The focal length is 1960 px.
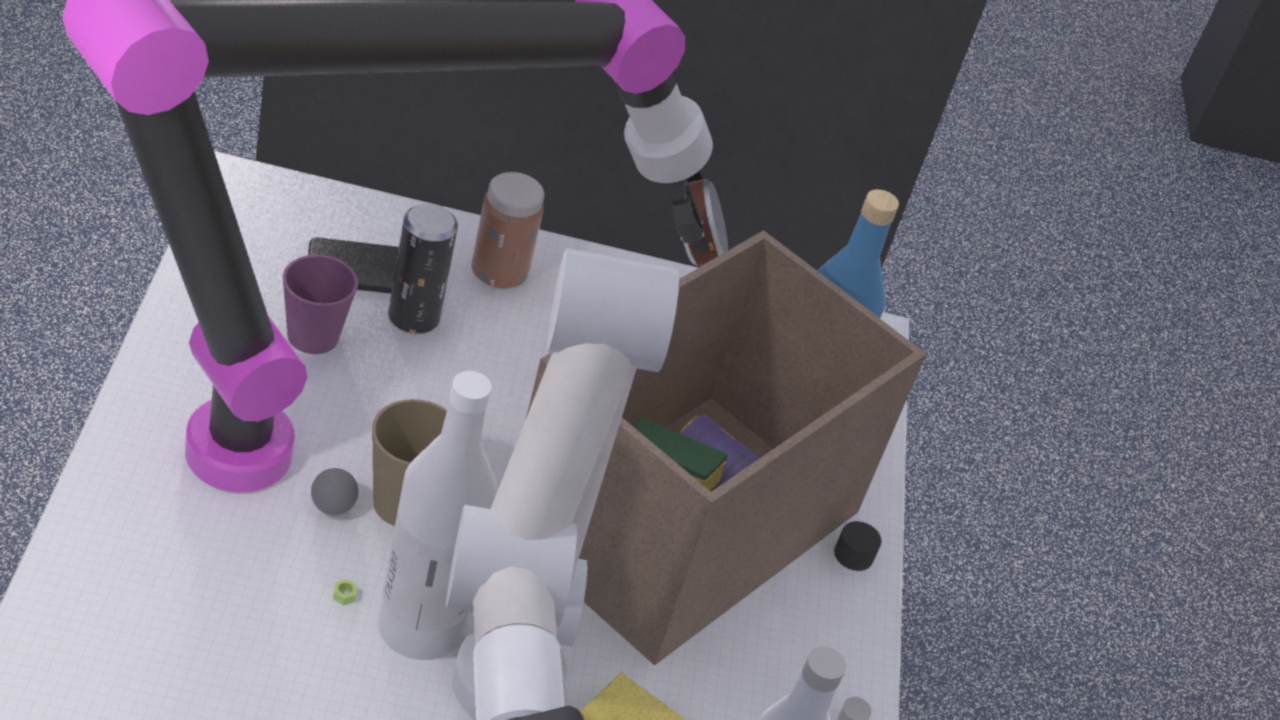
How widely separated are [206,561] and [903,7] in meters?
1.016

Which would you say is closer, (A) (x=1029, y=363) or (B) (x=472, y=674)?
(B) (x=472, y=674)

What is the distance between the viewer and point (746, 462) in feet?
6.105

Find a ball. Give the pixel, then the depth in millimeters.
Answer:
(334,491), 1753 millimeters

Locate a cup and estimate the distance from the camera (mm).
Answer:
(317, 301), 1941 mm

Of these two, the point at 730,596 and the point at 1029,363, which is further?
the point at 1029,363

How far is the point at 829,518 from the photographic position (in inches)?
73.32

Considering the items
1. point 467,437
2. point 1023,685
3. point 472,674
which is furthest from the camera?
point 1023,685

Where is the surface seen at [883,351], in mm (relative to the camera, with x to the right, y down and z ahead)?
(223, -8, 1798)

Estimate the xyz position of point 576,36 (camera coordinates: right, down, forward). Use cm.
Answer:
(-5.5, -27.9, 169.1)

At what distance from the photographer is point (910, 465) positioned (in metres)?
3.023

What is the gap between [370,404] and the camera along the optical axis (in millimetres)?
1890

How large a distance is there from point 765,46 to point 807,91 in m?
0.078

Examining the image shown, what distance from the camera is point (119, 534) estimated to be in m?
1.717

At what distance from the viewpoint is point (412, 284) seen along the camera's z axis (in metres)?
1.921

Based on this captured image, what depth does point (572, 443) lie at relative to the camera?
4.363 ft

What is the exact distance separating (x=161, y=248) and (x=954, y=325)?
1.296 meters

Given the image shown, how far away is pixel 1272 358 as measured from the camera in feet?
11.159

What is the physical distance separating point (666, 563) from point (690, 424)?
249mm
